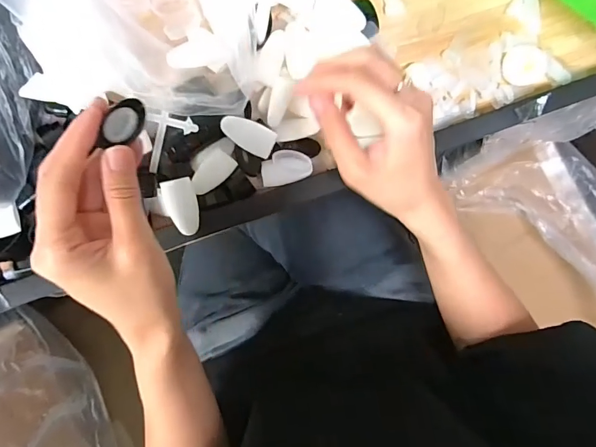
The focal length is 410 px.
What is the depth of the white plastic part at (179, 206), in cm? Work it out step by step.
Opposite edges: (173, 179), (189, 236)
True size ≈ 4.7 cm
Size in pixels = √((189 − 173)² + (236 − 179)²) = 59 px
Distance = focal length × true size ÷ size in pixels = 410 × 4.7 ÷ 59 = 32.7 cm
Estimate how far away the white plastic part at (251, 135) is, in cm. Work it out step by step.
Opposite edges: (220, 121), (273, 147)
True size ≈ 4.9 cm
Size in pixels = √((273 − 220)² + (147 − 121)²) = 59 px
Distance = focal length × true size ÷ size in pixels = 410 × 4.9 ÷ 59 = 34.1 cm
